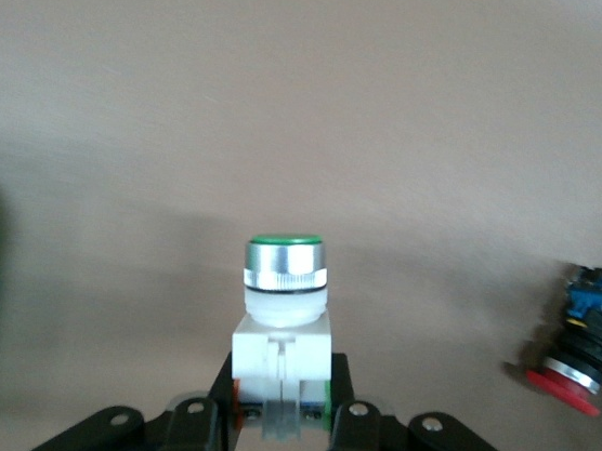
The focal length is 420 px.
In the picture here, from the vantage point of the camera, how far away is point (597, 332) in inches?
8.50

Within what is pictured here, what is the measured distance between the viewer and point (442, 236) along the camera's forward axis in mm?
232

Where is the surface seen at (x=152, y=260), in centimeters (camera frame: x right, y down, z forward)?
(-7.5, 1.8, 21.4)

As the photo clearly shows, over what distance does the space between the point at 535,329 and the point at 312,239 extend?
0.182 metres

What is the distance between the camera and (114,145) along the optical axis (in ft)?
0.682

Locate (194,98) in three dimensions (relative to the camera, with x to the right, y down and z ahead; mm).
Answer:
(-53, -63, 211)

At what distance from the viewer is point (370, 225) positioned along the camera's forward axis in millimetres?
226

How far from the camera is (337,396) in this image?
12.7cm

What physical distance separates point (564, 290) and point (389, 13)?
0.188 metres

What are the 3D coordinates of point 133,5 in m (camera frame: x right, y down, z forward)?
(-0.080, -0.106, 0.205)

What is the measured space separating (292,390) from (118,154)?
0.147m

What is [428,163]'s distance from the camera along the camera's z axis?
0.228 meters

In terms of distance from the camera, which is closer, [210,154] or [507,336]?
[210,154]

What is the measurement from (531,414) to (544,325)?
0.184 feet

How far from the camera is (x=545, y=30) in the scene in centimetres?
23.1

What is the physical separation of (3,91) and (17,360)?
130mm

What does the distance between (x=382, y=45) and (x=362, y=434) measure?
0.625ft

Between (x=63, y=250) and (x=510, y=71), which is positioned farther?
(x=510, y=71)

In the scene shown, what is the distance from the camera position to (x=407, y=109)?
22.5cm

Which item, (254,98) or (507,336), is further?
(507,336)

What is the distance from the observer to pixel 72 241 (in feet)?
0.684
